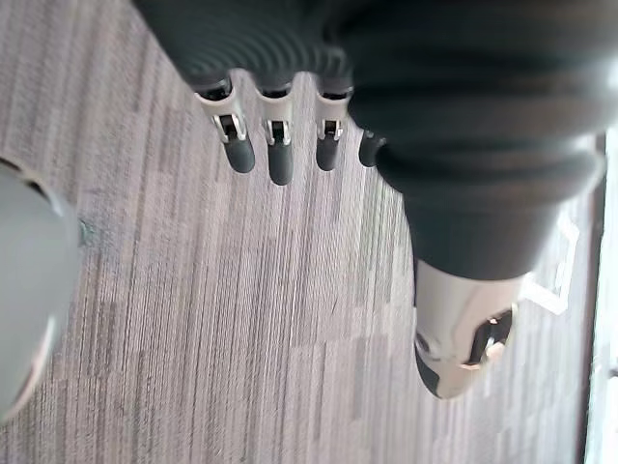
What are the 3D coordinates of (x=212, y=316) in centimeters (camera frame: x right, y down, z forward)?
(-21.7, 15.8, 60.5)

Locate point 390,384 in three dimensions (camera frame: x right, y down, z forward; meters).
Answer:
(0.228, 0.448, 0.912)

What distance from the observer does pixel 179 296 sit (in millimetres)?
568

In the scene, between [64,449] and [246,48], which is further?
[64,449]

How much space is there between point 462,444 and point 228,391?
104.6 cm

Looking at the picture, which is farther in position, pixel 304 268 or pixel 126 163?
pixel 304 268

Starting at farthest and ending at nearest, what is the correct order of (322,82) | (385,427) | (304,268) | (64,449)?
(385,427), (304,268), (64,449), (322,82)

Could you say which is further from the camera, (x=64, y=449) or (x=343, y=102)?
(x=64, y=449)

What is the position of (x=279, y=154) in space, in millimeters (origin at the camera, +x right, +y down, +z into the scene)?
(-24, -55, 187)

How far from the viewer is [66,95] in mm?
457

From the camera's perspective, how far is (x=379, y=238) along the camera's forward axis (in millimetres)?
866

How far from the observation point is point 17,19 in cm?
41.7

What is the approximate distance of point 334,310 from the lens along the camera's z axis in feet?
2.573

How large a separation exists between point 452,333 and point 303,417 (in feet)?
2.569

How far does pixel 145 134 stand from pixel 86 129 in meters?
0.083

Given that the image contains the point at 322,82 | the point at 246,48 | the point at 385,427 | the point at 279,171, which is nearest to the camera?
the point at 246,48

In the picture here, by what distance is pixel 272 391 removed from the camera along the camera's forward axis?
68.8cm

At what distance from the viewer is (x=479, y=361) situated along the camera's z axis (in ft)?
0.296

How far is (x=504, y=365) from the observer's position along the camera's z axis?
4.428 feet

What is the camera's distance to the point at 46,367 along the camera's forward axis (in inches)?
18.25

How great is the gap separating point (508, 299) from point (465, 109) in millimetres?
47

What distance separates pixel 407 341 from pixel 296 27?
1.010 metres

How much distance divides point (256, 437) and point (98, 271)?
19.30 inches
